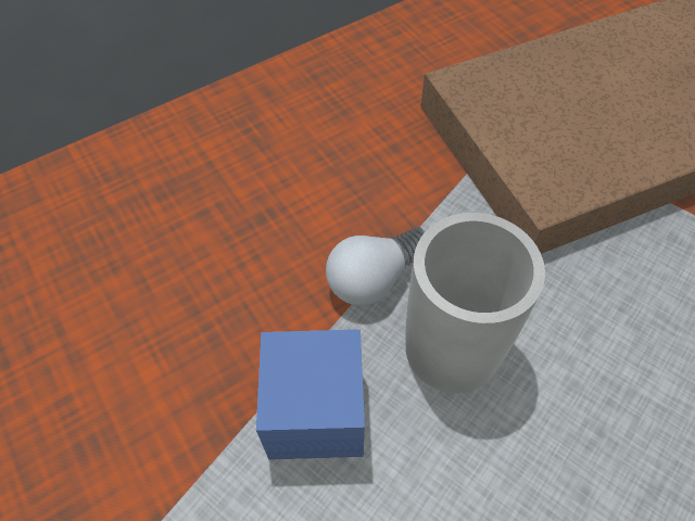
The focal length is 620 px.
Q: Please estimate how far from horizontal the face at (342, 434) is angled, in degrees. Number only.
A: 90
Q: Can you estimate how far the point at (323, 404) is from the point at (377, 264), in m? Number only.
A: 0.079
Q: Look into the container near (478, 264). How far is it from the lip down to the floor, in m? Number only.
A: 0.076
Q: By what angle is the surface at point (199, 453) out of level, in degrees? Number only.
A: 0
